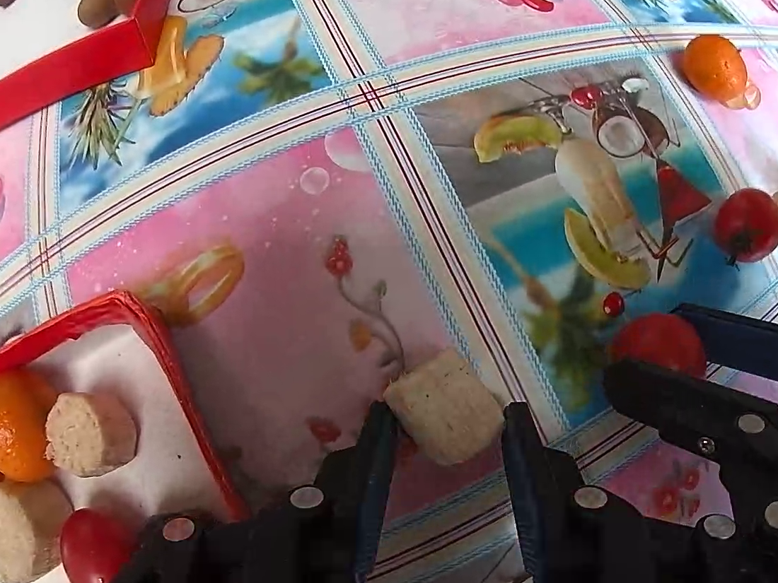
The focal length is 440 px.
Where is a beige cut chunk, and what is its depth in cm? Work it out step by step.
Position in the image: (439, 401)
Endpoints: (417, 367), (478, 453)
Size in the image = √((478 - 417)² + (453 - 367)²) = 105 px
Physical size ≈ 2.8 cm
Distance = focal length × physical size / size in the image = 440 × 2.8 / 105 = 11.7 cm
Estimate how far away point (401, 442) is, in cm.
12.7
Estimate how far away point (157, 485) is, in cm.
10.6
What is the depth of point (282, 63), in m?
0.147
